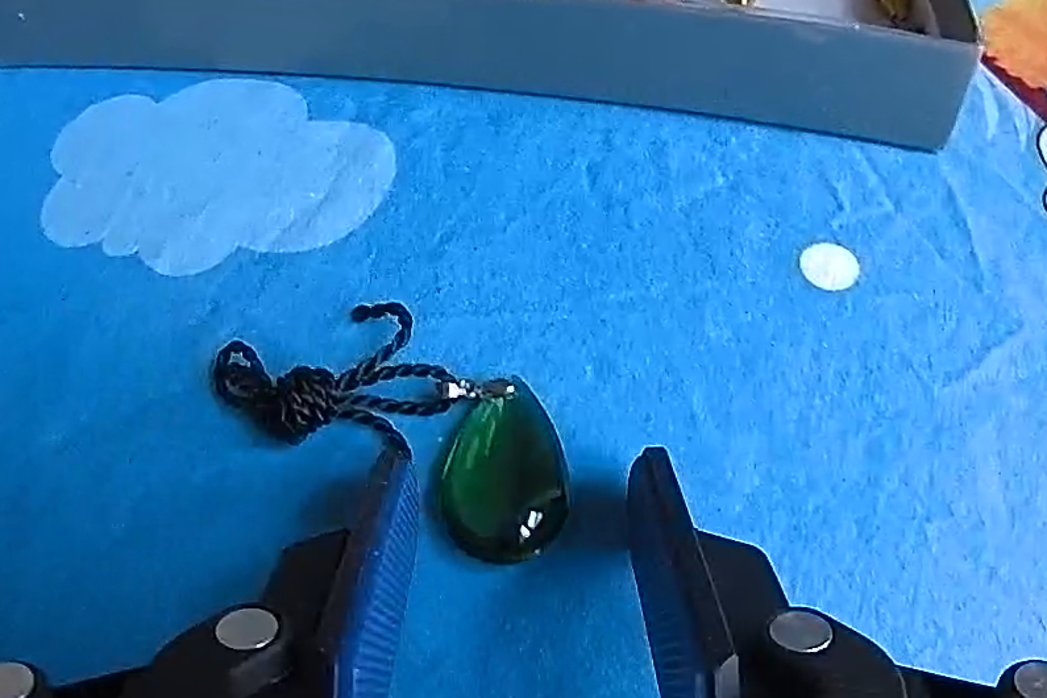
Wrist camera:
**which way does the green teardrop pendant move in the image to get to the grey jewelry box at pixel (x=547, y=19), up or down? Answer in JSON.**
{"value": "up"}

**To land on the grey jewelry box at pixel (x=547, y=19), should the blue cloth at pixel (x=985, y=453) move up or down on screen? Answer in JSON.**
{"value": "up"}

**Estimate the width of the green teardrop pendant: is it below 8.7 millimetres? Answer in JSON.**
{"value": false}

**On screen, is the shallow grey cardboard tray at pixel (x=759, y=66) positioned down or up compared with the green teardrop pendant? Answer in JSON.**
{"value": "up"}

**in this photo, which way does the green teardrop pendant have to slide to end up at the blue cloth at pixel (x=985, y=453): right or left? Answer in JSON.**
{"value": "right"}

